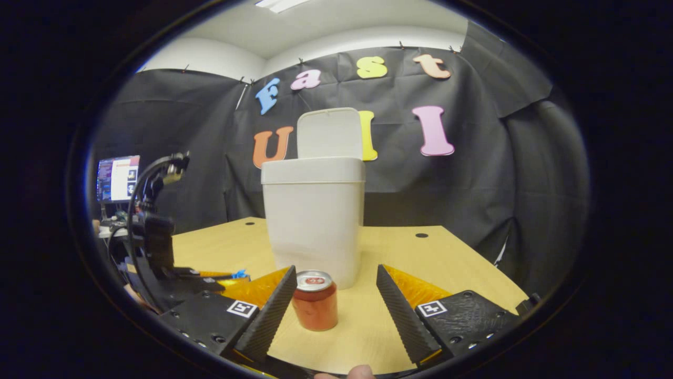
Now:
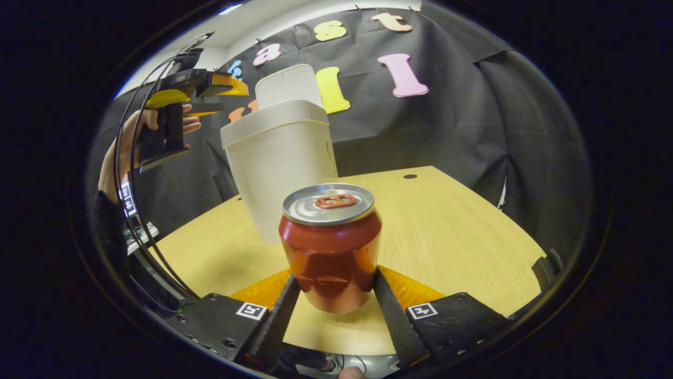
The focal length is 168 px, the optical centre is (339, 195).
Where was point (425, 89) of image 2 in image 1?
[451, 150]
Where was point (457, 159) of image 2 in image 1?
[466, 220]
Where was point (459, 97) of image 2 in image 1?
[480, 159]
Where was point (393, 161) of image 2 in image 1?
[406, 217]
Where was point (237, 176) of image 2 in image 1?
[268, 213]
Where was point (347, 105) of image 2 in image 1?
[374, 156]
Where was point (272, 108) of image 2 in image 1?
[323, 162]
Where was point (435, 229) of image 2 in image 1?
hidden
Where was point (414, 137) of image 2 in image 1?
[431, 197]
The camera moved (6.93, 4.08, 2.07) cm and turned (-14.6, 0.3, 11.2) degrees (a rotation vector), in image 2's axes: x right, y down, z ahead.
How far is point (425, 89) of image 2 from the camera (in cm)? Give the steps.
Match in image 1: (451, 150)
Lens distortion: too large to triangulate
Estimated depth ~ 51.0 cm
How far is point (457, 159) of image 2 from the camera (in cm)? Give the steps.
Match in image 1: (466, 220)
Lens distortion: too large to triangulate
Estimated depth ~ 60.4 cm
